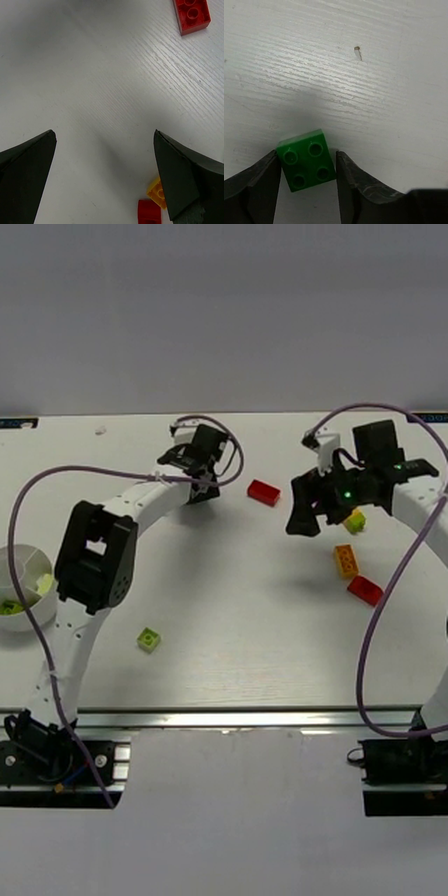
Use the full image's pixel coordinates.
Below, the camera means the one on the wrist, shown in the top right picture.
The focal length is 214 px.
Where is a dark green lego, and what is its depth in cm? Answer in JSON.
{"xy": [307, 169], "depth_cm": 13.4}
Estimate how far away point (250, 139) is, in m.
0.148
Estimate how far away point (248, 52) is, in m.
0.139
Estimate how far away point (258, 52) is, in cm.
13.9
